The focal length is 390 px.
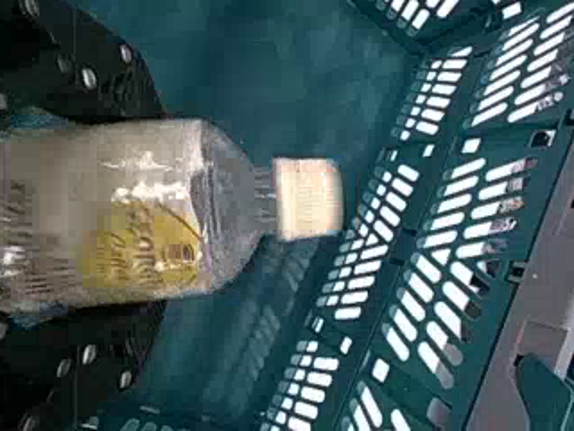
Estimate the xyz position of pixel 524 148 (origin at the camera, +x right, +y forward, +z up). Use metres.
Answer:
(0.146, 0.229, 0.041)

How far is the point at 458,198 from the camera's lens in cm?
26.1

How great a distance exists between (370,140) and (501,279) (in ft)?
0.735

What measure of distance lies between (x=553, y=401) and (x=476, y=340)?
4.7cm

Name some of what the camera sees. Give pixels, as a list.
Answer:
- bottle (140, 216)

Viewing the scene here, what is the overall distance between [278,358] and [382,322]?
0.458 ft

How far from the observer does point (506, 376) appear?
0.179 m

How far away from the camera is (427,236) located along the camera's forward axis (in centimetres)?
27.1

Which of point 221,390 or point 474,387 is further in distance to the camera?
point 221,390

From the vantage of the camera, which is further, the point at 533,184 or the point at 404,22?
the point at 404,22

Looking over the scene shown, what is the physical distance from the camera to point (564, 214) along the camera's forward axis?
0.613ft

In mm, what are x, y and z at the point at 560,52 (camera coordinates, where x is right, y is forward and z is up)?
(173, 234, 103)

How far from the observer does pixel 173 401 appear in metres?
0.345

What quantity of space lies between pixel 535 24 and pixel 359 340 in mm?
262

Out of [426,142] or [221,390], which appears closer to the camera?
[426,142]

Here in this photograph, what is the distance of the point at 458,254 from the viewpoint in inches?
9.42

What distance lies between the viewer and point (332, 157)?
384mm

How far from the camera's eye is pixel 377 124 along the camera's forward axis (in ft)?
1.304
